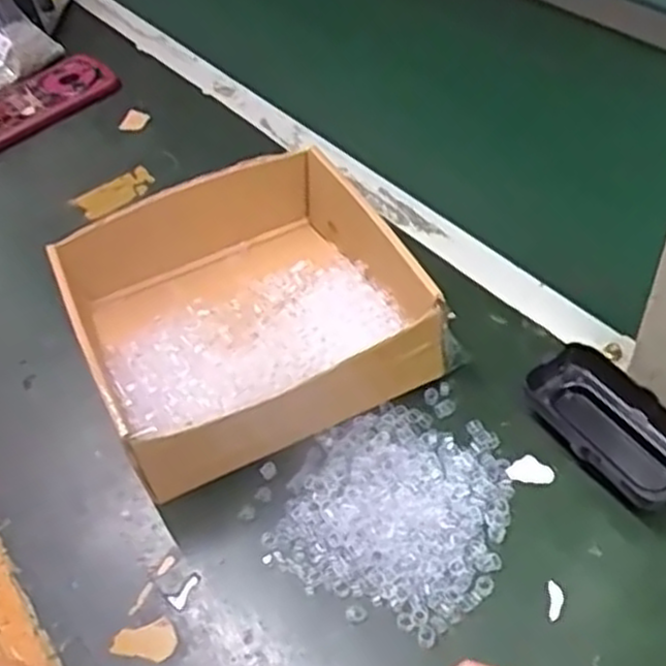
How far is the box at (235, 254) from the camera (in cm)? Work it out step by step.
Edges: (92, 378), (402, 241)
True size ≈ 22.3 cm
Apparent size = sqrt((402 - 92)^2 + (378 - 241)^2) = 339 px
Focal length ≈ 800 px
Distance from the camera = focal length * true size / apparent size = 800 * 22.3 / 339 = 52.6 cm
